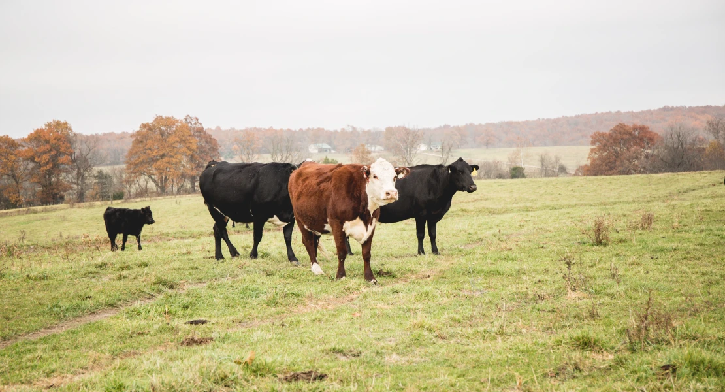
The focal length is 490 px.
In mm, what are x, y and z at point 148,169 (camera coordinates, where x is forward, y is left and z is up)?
(63219, 27489, 3399)

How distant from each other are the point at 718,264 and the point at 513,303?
16.3 feet

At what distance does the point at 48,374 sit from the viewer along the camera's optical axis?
5.39m

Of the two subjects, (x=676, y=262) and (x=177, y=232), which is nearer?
(x=676, y=262)

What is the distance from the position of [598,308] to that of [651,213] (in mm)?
12459

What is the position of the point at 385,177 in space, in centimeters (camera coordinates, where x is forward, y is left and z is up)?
(979, -46, 37)

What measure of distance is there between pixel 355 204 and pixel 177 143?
196 feet

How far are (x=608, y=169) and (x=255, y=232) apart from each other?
6278cm

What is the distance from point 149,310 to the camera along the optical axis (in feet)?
26.1

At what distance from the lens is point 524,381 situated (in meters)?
4.48

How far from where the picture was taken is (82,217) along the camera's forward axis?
36.0 meters

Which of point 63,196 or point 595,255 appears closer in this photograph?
point 595,255

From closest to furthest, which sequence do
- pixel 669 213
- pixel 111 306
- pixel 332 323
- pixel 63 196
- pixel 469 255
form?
1. pixel 332 323
2. pixel 111 306
3. pixel 469 255
4. pixel 669 213
5. pixel 63 196

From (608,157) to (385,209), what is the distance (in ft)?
202

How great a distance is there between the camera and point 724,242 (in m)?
11.7

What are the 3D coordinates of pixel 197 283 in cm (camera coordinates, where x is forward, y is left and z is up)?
(1013, 340, -180)

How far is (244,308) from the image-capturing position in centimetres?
809

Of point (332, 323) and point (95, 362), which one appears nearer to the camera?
point (95, 362)

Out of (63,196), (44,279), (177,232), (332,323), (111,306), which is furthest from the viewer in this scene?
(63,196)

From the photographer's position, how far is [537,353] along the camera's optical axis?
5.21 m

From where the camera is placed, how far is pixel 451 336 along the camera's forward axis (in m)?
6.00

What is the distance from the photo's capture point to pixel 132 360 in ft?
18.0

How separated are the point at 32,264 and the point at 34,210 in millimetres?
34169
